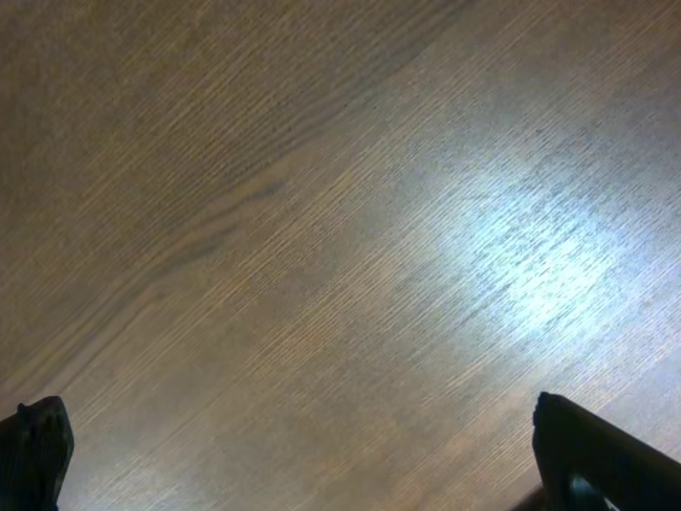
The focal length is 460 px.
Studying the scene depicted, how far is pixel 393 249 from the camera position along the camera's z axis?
297 millimetres

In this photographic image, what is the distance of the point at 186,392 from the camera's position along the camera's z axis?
0.957 ft

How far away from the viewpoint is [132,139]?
246 mm

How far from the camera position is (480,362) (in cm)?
33.4

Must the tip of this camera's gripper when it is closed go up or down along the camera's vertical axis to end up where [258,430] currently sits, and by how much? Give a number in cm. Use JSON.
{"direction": "down", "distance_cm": 8.5}

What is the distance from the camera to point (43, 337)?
0.261 meters

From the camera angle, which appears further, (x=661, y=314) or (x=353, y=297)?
(x=661, y=314)

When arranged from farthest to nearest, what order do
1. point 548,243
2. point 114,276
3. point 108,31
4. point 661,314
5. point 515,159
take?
point 661,314 > point 548,243 > point 515,159 > point 114,276 > point 108,31

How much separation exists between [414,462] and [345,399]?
7.8 cm

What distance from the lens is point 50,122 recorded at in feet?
0.767

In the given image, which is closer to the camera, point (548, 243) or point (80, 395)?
point (80, 395)

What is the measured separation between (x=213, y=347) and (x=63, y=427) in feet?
0.663

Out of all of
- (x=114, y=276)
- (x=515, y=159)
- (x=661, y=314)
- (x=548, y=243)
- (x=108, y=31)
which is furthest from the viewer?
(x=661, y=314)

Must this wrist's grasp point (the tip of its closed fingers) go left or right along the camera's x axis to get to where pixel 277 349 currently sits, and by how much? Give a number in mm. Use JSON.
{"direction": "left", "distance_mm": 31}

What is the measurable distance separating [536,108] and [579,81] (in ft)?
0.100

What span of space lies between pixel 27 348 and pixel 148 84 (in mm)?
175

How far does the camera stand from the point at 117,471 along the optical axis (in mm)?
295

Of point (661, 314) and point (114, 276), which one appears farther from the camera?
point (661, 314)

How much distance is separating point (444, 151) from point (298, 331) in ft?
0.474

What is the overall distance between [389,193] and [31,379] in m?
0.250

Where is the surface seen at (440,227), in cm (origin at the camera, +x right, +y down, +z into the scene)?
(6.2, -1.8, 30.0)

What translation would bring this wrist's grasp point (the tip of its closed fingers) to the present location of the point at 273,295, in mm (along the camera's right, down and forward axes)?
(-32, -9, 193)

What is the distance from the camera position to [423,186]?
29.1 centimetres

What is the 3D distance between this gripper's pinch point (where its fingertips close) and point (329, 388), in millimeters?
226

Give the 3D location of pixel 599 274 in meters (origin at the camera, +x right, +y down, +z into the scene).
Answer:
(0.176, 0.013, 0.335)

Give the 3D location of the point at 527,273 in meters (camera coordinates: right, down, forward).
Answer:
(0.123, 0.012, 0.322)

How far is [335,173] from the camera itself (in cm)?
27.7
